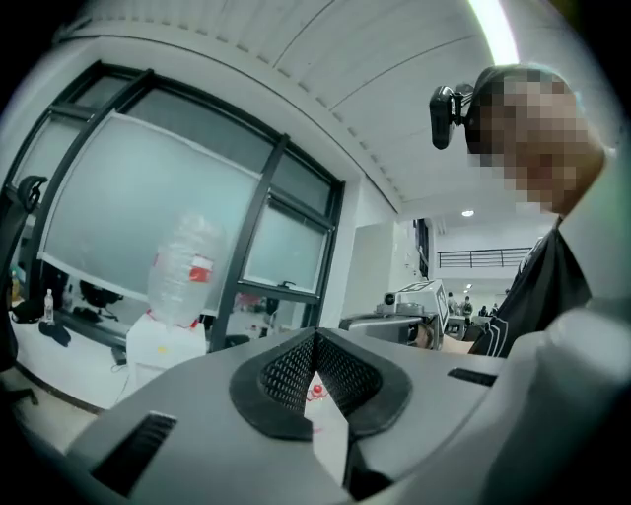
**How far back from the point at column 183, row 312 is the point at column 275, row 261 along the optical axis?**
Estimated 868mm.

**Please tell me the depth of the point at column 363, row 187 as seen from the camera.**
Close to 1713mm.

**Seen from the camera, which is farther off, the point at column 255, row 378 or the point at column 321, row 264?**
The point at column 321, row 264 is the farther one.

